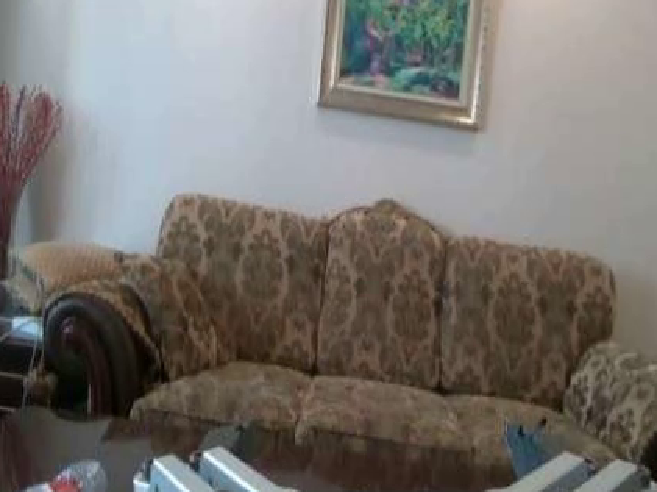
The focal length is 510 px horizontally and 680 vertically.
the surface at column 289, row 105 ↔ the surface at column 117, row 474 distance	6.2ft
depth at the surface at column 141, row 250	8.7ft
the surface at column 183, row 121 camera depth	8.8ft
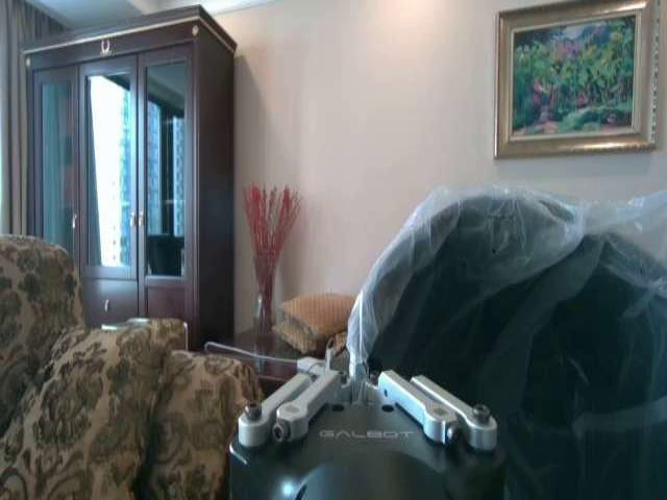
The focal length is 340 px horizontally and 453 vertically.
the surface at column 335, row 215 ↔ the dark cabinet at column 125, row 177 distance	4.9ft
depth at the dark cabinet at column 125, row 177	7.8ft
the surface at column 122, row 428 camera depth	2.9ft
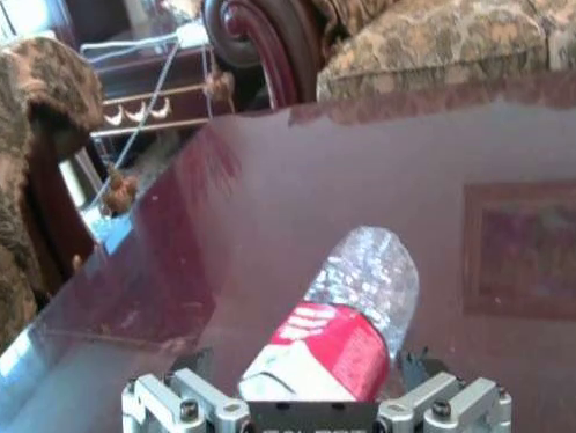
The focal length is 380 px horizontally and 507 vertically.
the bottle at column 342, row 328 ↔ the table at column 256, row 183 distance	1.0ft
depth at the surface at column 427, row 164	1.4ft
the table at column 256, row 183 camera depth	1.6ft
